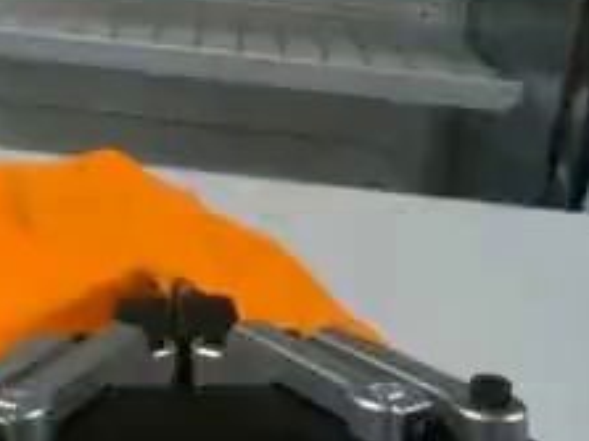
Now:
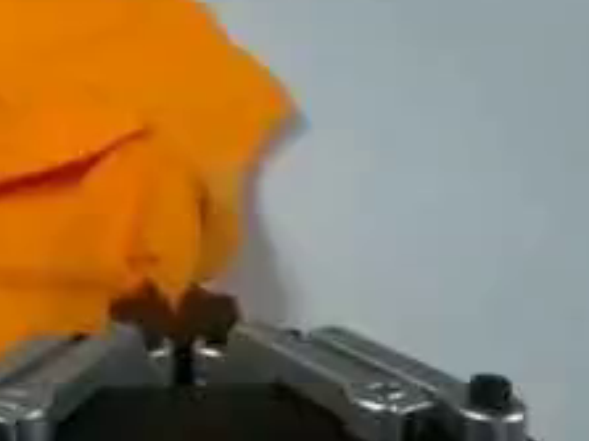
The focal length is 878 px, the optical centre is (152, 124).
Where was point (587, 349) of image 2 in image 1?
out of view
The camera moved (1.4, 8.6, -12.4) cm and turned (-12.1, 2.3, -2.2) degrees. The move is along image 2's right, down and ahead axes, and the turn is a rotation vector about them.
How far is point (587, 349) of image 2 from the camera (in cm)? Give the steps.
Match in image 1: out of view, so can't triangulate
Depth: about 27.7 cm
